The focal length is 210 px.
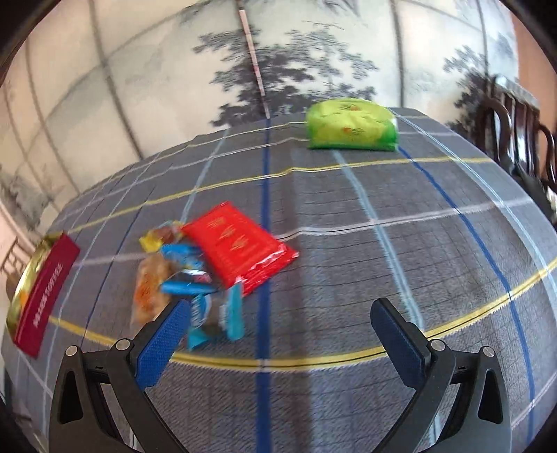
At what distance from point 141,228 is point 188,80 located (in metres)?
0.52

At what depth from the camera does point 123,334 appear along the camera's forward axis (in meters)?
0.14

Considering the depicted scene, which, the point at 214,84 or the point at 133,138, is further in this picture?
the point at 133,138

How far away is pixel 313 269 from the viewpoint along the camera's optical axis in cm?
16.1

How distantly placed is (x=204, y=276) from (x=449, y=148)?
410mm

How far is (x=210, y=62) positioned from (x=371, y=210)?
0.62 metres

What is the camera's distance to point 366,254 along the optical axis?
6.39 inches

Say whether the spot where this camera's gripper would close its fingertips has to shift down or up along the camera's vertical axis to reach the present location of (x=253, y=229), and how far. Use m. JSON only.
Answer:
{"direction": "up", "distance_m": 0.042}

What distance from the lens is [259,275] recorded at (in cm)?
16.1

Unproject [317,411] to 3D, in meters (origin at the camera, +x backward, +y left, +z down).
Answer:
(-0.092, -0.022, 0.101)

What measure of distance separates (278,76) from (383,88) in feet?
1.19

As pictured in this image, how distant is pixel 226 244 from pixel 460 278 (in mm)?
200

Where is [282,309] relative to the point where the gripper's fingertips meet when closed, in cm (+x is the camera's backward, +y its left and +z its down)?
(-1.5, -0.1, 1.5)

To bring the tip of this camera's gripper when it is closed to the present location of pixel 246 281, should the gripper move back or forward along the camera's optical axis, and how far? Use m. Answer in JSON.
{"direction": "forward", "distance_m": 0.027}

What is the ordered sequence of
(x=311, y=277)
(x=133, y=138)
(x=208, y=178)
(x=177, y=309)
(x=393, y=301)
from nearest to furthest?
(x=177, y=309)
(x=393, y=301)
(x=311, y=277)
(x=208, y=178)
(x=133, y=138)

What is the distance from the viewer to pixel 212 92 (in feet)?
1.72

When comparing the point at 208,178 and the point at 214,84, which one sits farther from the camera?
the point at 214,84

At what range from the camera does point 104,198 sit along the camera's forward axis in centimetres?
40.0

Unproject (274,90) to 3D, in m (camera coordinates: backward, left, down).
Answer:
(-0.534, 0.017, -0.435)

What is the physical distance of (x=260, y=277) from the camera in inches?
6.34

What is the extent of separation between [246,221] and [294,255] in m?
0.06

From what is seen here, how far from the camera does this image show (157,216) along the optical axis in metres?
0.27

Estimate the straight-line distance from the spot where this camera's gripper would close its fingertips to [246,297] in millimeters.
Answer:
39

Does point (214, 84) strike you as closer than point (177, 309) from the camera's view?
No

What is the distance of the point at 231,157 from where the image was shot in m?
0.34

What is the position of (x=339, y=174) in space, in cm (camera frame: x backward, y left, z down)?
(-24.6, -7.3, -7.5)

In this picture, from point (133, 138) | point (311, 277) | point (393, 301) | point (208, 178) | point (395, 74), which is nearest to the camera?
point (393, 301)
